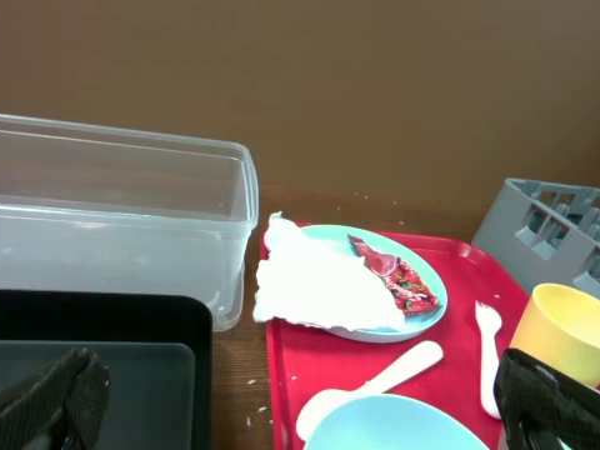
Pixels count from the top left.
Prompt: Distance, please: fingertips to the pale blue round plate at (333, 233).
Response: 39.6 cm.

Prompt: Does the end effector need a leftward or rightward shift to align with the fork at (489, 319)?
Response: Right.

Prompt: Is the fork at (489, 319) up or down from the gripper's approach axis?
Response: Down.

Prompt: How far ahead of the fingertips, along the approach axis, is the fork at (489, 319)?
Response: 25.5 cm.

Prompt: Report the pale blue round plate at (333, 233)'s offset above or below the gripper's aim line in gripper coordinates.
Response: Down by 15.0 cm.

